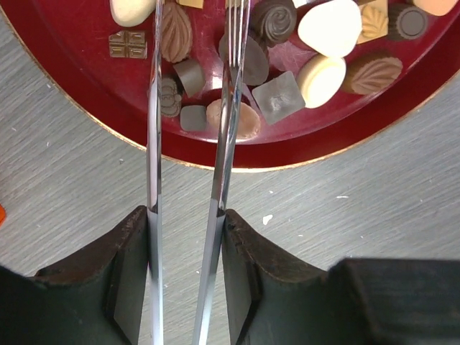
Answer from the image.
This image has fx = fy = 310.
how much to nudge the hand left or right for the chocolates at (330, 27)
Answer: right by 8.3 centimeters
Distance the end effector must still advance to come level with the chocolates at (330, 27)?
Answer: 9.5 centimeters
